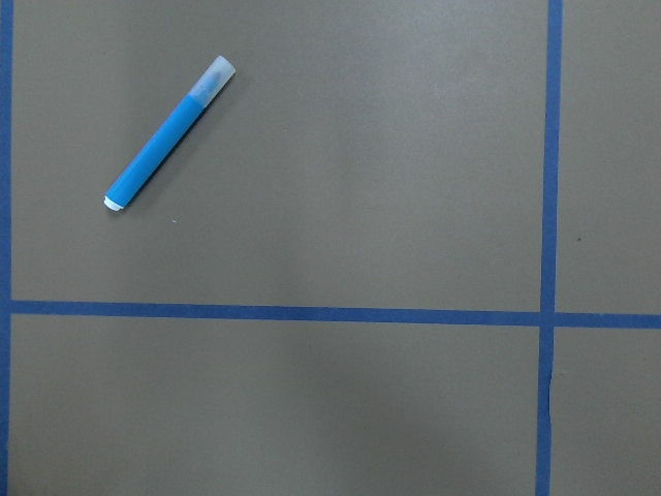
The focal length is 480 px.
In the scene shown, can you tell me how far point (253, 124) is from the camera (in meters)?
0.344

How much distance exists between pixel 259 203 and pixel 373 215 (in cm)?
8.2

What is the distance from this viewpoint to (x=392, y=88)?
340 mm

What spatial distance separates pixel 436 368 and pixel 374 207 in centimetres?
12.3

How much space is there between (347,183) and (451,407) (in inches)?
6.96

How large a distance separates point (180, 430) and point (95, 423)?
0.208 ft

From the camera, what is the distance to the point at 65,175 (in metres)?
0.349

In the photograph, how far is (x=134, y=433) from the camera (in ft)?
1.142

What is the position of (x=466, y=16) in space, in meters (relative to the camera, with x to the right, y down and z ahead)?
(0.096, -0.164, 0.338)

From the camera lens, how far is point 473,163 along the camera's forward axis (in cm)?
33.9

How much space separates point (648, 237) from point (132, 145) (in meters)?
0.374

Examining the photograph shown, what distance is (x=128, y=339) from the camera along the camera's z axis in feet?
1.142

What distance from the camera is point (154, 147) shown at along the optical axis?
1.097ft

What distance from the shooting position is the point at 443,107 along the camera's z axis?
13.35 inches

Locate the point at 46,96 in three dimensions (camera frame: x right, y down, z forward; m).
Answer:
(-0.208, -0.110, 0.349)

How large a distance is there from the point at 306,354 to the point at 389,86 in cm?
20.2

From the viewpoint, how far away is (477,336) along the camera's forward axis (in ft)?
1.113

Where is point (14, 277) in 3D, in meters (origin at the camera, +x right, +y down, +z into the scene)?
(-0.233, 0.023, 0.351)
